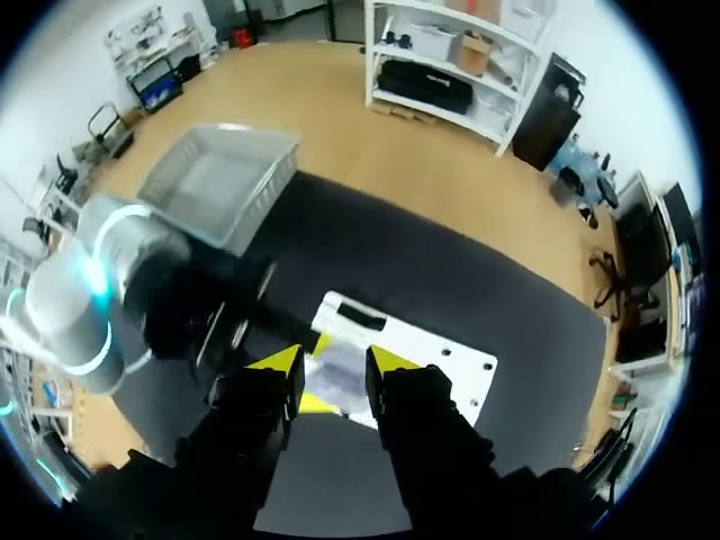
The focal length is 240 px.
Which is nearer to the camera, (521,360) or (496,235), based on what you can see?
(521,360)

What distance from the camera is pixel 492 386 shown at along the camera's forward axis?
0.290 m

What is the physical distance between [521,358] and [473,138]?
1833mm

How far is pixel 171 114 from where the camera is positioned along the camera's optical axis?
6.216 feet

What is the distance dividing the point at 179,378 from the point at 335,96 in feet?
7.200

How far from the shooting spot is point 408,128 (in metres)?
1.547

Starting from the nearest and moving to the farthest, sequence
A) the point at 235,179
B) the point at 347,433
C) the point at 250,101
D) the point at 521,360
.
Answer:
1. the point at 347,433
2. the point at 521,360
3. the point at 235,179
4. the point at 250,101

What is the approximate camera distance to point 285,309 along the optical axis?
35.3 centimetres

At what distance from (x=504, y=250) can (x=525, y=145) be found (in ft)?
3.333

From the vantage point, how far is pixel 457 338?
1.068 feet

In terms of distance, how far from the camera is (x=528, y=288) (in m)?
0.346

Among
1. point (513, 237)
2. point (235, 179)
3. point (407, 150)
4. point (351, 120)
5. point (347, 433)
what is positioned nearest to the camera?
point (347, 433)

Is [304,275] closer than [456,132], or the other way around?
[304,275]

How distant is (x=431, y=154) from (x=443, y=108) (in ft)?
1.532

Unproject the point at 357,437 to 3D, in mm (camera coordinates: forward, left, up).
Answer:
(278, -18, -253)

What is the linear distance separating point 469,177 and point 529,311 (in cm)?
134.4

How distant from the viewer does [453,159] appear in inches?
56.58

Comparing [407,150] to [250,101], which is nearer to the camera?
[407,150]

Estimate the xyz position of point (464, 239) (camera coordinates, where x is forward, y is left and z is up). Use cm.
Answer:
(38.7, -21.3, 4.3)

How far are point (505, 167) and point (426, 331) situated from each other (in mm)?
1774

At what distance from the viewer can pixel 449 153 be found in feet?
4.771

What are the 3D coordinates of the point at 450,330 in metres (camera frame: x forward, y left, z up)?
(0.331, -0.162, -0.104)

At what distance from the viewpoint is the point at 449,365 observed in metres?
0.306
